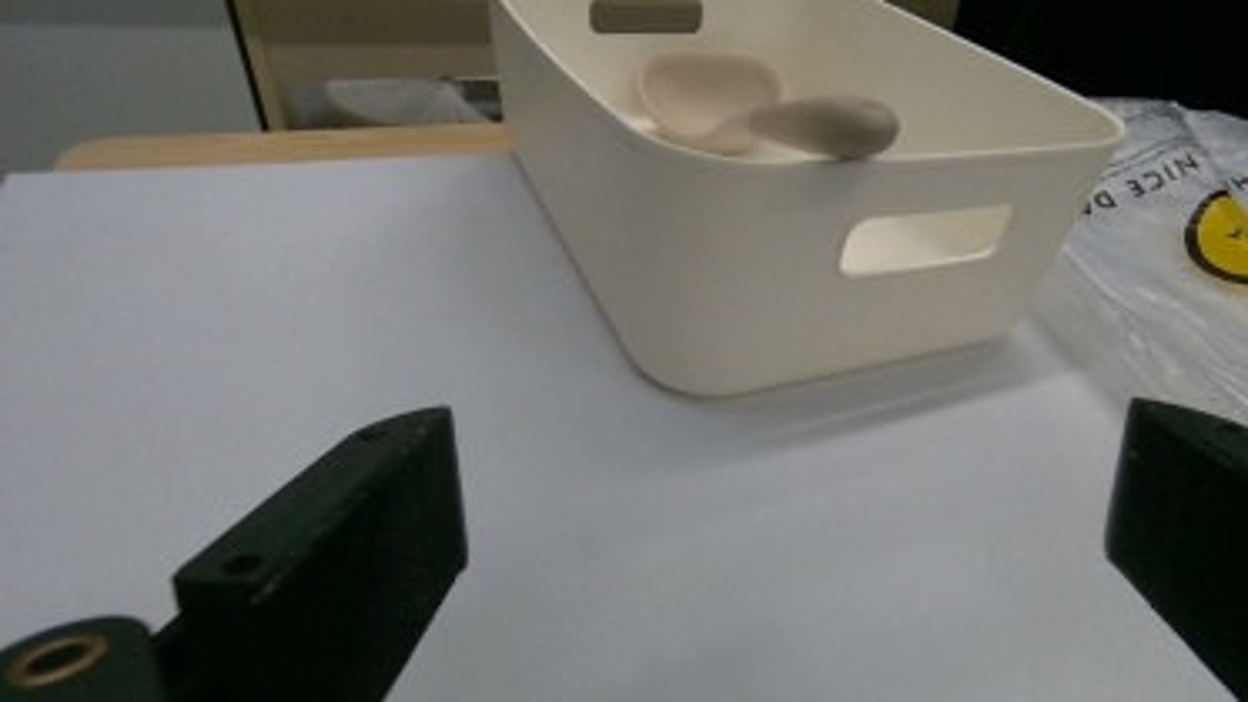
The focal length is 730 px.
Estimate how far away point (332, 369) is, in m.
0.252
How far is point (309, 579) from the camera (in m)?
0.066
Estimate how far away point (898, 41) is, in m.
0.373
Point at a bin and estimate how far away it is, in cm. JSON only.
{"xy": [787, 275], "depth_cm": 22.6}
